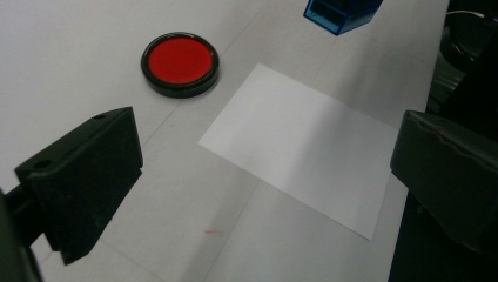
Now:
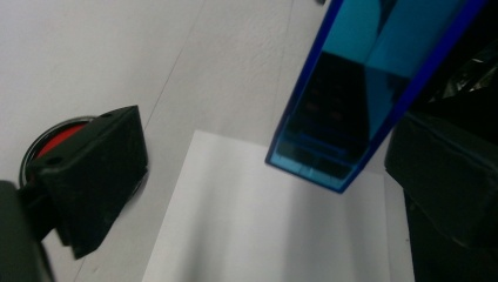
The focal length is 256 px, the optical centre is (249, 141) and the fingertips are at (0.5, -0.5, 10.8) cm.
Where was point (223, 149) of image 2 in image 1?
[275, 80]
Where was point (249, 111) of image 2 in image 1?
[303, 60]
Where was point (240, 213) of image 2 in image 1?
[276, 122]
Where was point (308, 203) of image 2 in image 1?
[333, 121]
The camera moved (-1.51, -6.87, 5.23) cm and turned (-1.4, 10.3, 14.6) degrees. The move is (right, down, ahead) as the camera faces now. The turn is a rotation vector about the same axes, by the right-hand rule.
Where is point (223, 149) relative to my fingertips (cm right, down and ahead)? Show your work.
In image 1: (275, 80)
Lens distortion: small
Corrected for the turn = (275, 80) rotated by (1.4, -10.3, -14.6) degrees = (212, 74)
Parallax in y = 74 - 149 = -75 px
Pixels from centre = 74 - 141 = -67 px
Depth = (focal length * move down - pixels from centre * move ahead) / parallax = (256 * (-6.87) - (-67) * 5.23) / (-75) = (-1758.72 - (-350.41)) / (-75) = -1408.31 / (-75) = 18.8 cm
Right of the camera = (x - centre x) * depth / focal length = (223 - 249) * 18.8 / 256 = -1.9 cm
Down from the camera = (y - centre y) * depth / focal length = (149 - 141) * 18.8 / 256 = 0.6 cm
Offset = (right, down, depth) - fingertips = (-1.9, 0.6, 18.8) - (0.5, -0.5, 10.8) = (-2.4, 1.1, 8.0) cm
Would the fingertips close on that exact spot? no
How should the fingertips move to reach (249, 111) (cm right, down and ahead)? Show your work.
In image 1: (303, 60)
Lens distortion: small
Corrected for the turn = (303, 60) rotated by (1.4, -10.3, -14.6) degrees = (234, 49)
Parallax in y = 49 - 111 = -62 px
Pixels from centre = 49 - 141 = -92 px
Depth = (focal length * move down - pixels from centre * move ahead) / parallax = (256 * (-6.87) - (-92) * 5.23) / (-62) = (-1758.72 - (-481.16)) / (-62) = -1277.56 / (-62) = 20.6 cm
Right of the camera = (x - centre x) * depth / focal length = (249 - 249) * 20.6 / 256 = 0.0 cm
Down from the camera = (y - centre y) * depth / focal length = (111 - 141) * 20.6 / 256 = -2.4 cm
Offset = (right, down, depth) - fingertips = (0.0, -2.4, 20.6) - (0.5, -0.5, 10.8) = (-0.5, -1.9, 9.8) cm
Would the fingertips close on that exact spot? no
